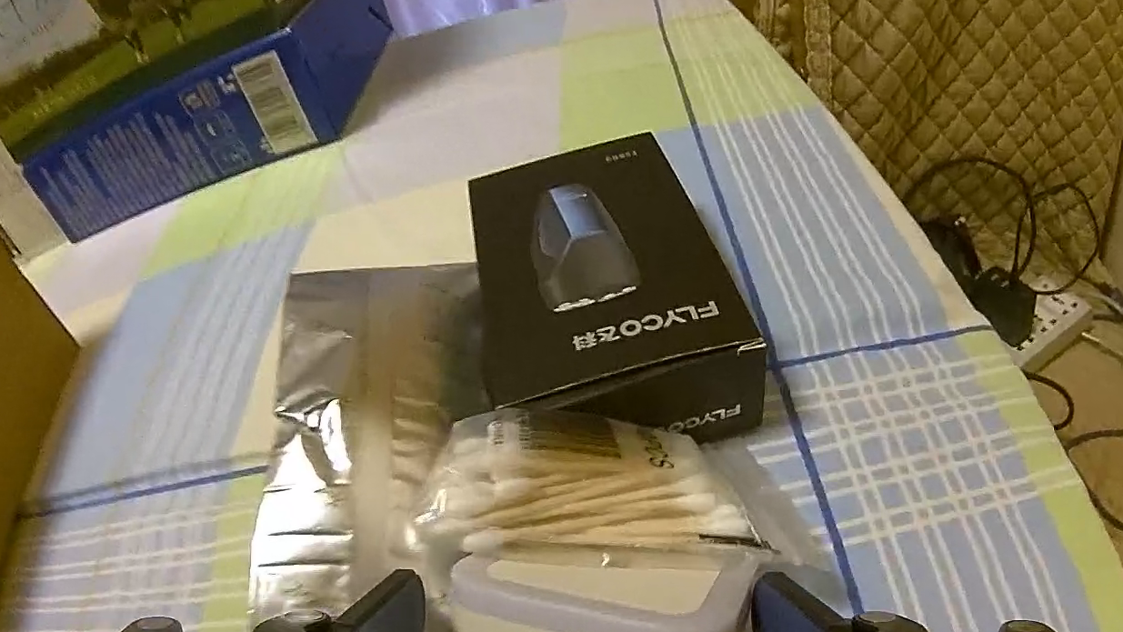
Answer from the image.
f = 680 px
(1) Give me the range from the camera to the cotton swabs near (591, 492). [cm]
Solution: 15.1 centimetres.
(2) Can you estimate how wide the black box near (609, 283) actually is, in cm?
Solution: 8.1 centimetres.
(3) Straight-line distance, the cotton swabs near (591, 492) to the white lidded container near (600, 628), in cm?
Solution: 4.0 centimetres.
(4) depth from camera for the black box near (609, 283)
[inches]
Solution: 8.4 inches.
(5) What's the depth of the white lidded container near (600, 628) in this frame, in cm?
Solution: 11.7 centimetres.
